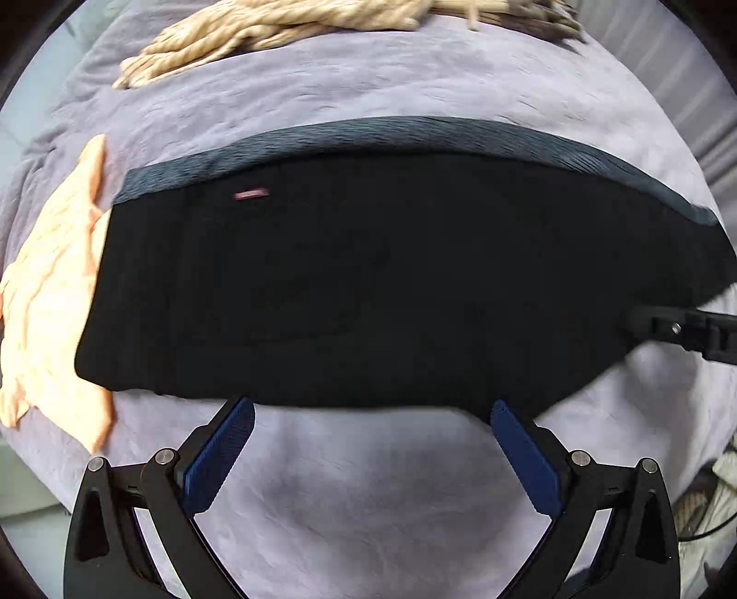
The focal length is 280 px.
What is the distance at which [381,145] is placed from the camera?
0.159m

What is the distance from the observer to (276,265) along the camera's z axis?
14.0 cm

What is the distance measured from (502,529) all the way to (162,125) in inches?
16.76

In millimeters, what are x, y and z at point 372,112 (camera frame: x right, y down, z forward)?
(2, -157, 184)

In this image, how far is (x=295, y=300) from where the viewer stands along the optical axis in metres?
0.136

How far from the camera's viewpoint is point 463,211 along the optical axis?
0.150 meters

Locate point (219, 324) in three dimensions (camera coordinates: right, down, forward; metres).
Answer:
(-0.078, 0.007, 0.133)

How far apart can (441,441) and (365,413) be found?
0.042m

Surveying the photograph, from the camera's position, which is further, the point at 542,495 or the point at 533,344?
the point at 533,344

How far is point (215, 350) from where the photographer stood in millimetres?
131

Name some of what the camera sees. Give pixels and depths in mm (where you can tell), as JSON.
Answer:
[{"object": "lilac fleece blanket", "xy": [359, 497], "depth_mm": 124}, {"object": "beige striped garment", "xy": [286, 32]}, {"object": "peach garment", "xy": [50, 295]}, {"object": "grey-blue patterned garment", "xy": [414, 134], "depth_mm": 159}]

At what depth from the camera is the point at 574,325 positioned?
0.135 m

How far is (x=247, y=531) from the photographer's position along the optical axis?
117mm

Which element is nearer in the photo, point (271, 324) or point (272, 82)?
point (271, 324)

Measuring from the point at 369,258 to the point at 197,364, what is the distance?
108mm

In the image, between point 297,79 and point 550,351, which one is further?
point 297,79

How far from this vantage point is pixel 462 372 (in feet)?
0.430

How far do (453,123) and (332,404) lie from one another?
197 mm
